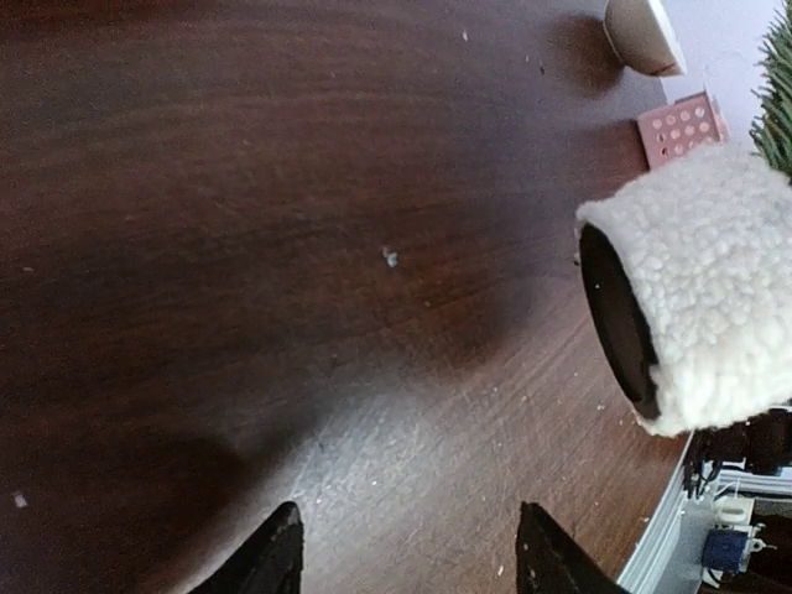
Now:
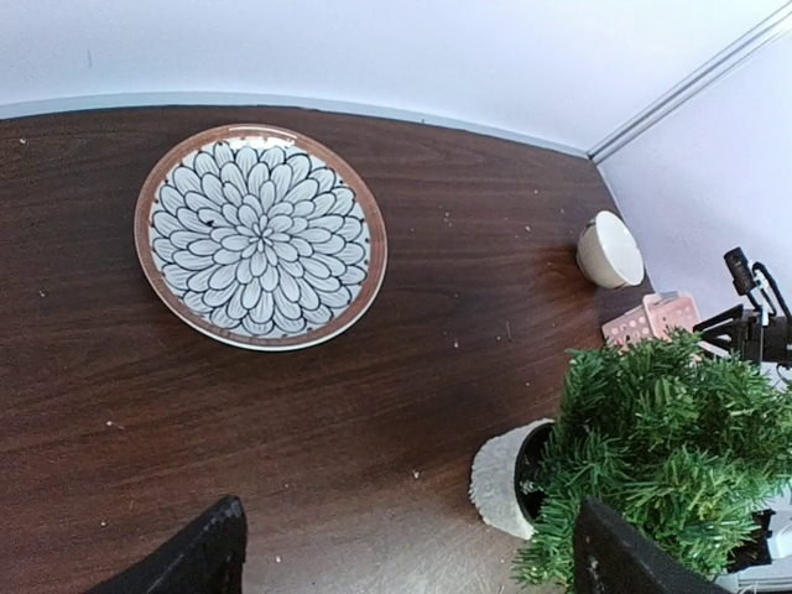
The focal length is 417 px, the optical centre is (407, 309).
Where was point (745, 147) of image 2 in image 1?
out of view
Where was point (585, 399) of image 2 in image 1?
out of view
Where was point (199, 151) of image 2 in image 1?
out of view
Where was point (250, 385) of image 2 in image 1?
out of view
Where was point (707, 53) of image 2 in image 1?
out of view
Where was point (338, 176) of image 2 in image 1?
out of view
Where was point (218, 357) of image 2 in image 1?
out of view
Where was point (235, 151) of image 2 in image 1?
out of view
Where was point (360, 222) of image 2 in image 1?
out of view
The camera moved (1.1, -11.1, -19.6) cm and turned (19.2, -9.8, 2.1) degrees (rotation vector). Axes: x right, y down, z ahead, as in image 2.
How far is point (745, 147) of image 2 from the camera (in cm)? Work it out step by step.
Match in image 1: out of view, so can't triangulate
Depth ≈ 54.1 cm
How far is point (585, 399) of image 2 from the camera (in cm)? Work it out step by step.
Match in image 1: out of view, so can't triangulate
Depth ≈ 25.3 cm
